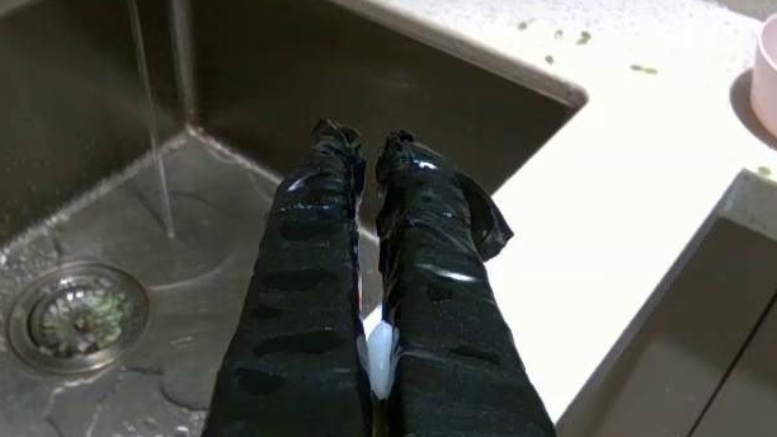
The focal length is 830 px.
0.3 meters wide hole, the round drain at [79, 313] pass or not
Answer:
yes
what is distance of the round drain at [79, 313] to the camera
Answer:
It's roughly 68.9 centimeters from the lens.
